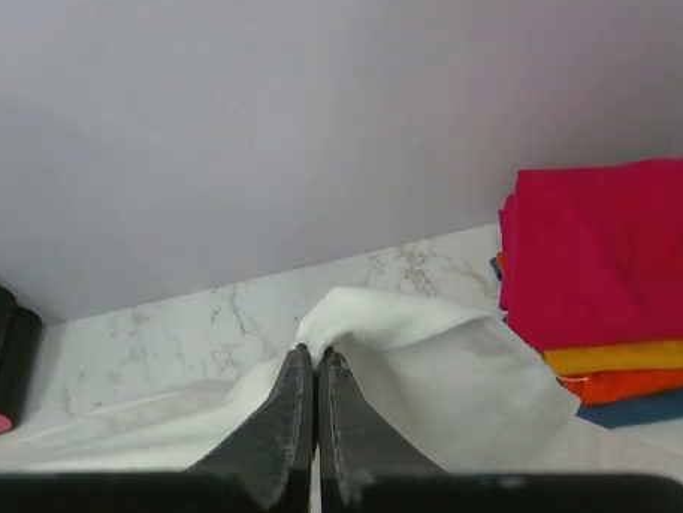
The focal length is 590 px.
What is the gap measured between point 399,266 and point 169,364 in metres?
0.347

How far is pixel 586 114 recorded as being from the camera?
66.5cm

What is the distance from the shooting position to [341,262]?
2.720 ft

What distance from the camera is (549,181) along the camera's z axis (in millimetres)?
639

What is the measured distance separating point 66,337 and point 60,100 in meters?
0.426

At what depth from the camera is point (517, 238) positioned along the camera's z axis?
0.613 meters

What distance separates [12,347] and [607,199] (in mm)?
826

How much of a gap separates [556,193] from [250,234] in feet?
1.294

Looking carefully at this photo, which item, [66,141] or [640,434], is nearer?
[640,434]

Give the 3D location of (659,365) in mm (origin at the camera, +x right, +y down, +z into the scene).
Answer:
(285, 98, 524)

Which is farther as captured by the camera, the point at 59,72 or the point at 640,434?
the point at 59,72

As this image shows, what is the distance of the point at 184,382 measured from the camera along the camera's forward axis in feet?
2.543

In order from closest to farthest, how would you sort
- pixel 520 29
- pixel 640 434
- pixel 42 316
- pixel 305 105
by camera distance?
pixel 640 434
pixel 520 29
pixel 305 105
pixel 42 316

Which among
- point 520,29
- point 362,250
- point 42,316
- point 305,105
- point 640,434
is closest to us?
point 640,434

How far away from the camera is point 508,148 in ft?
2.290

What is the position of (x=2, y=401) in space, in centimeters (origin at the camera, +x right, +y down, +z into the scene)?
(-47.4, 20.2, 78.9)

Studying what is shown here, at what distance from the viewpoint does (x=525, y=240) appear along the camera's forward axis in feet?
1.992

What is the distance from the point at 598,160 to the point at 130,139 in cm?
55.7

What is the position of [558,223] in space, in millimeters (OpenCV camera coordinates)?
(221, -33, 602)

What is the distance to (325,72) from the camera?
626 mm

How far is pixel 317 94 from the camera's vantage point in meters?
0.645

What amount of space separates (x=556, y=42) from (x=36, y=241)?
705 millimetres
